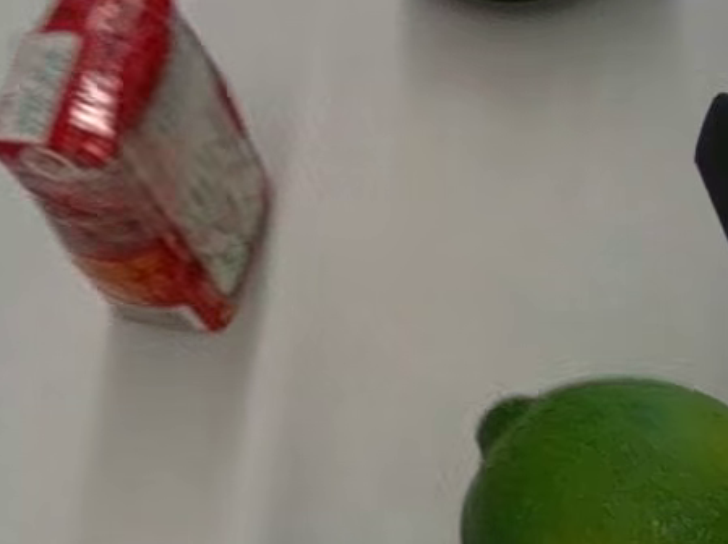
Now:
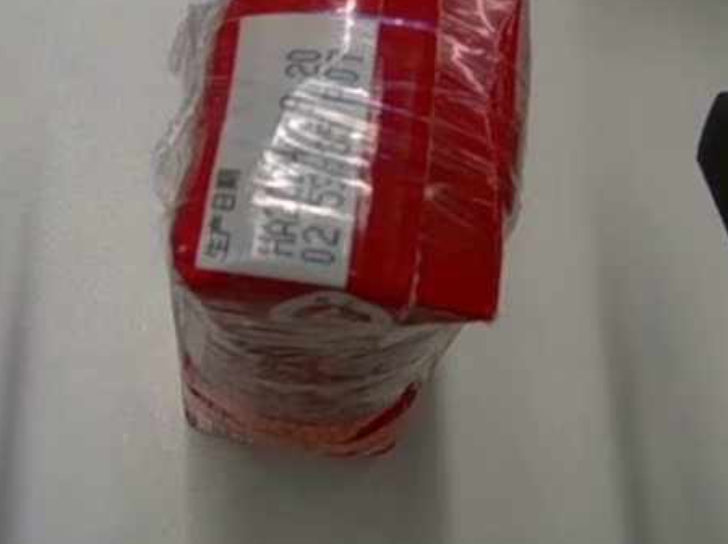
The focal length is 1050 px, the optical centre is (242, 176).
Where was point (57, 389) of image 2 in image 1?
[48, 290]
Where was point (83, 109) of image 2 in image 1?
hidden
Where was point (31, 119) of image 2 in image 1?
hidden
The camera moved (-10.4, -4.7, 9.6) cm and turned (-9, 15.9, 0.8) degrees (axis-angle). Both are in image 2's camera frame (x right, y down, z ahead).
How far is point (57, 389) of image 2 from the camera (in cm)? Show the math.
In image 1: (48, 290)
Lens distortion: small
With the camera's turn undone = (48, 290) rotated by (9, -15.9, -0.8) degrees = (-276, 132)
Parallax in x = -276 − 57 = -333 px
Pixels from centre = -276 − 242 = -518 px
Depth = (focal length × move right − pixels from centre × move ahead) ÷ parallax = (1050 × (-10.4) − (-518) × 9.6) ÷ (-333) = (-10920 − (-4972.8)) ÷ (-333) = -5947.2 ÷ (-333) = 17.9 cm
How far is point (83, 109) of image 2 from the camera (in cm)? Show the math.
In image 1: hidden, so can't triangulate
Depth ≈ 19.6 cm
